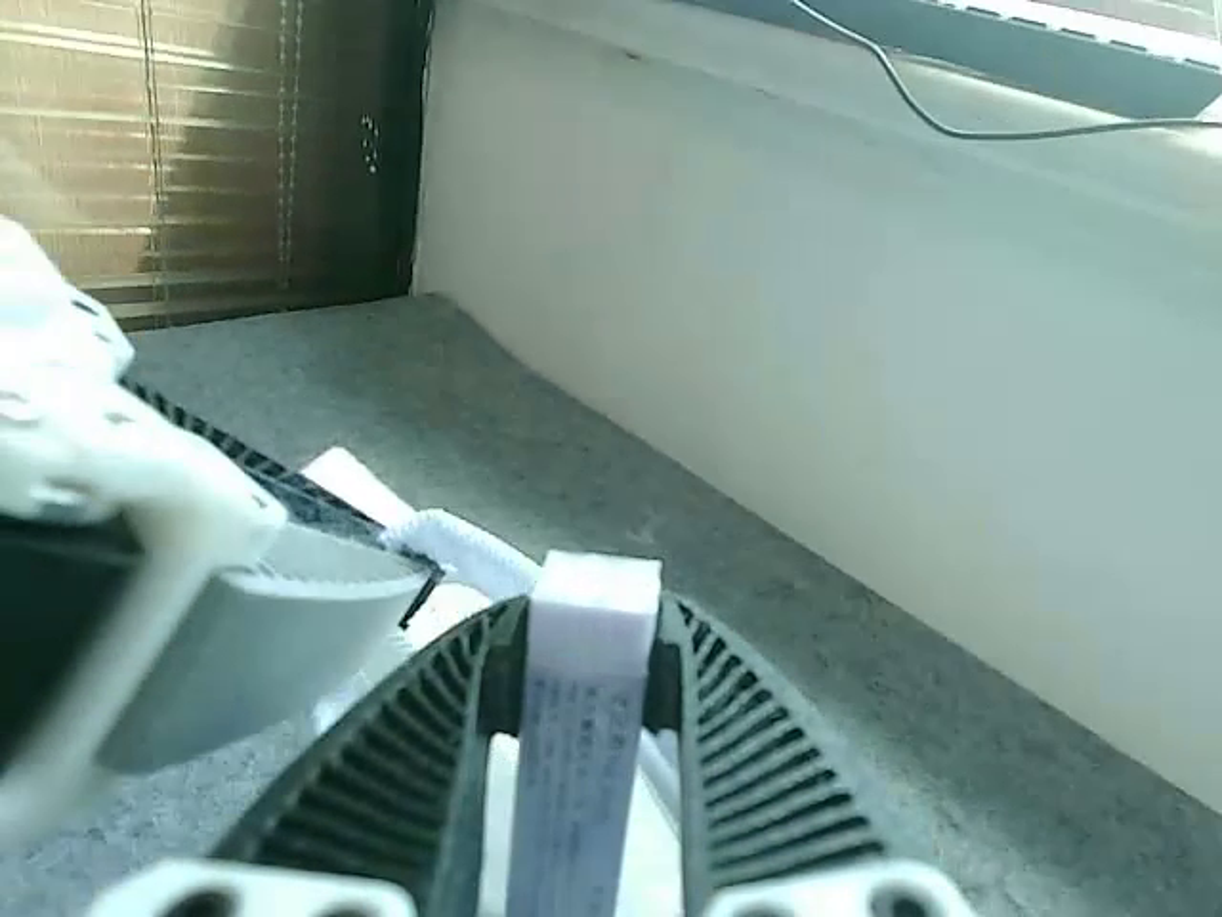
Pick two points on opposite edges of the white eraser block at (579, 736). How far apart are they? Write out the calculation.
Real size ≈ 1.6 cm
Edge pixels: (521, 731), (638, 743)
Size in pixels = √((638 - 521)² + (743 - 731)²) = 118 px
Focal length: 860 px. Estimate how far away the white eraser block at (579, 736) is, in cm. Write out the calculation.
Distance = focal length × real size / size in pixels = 860 × 1.6 / 118 = 11.7 cm
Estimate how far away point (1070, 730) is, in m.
0.42
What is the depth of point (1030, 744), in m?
0.41
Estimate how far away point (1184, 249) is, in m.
0.34
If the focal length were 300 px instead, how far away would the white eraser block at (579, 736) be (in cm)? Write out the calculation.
Distance = focal length × real size / size in pixels = 300 × 1.6 / 118 = 4.1 cm
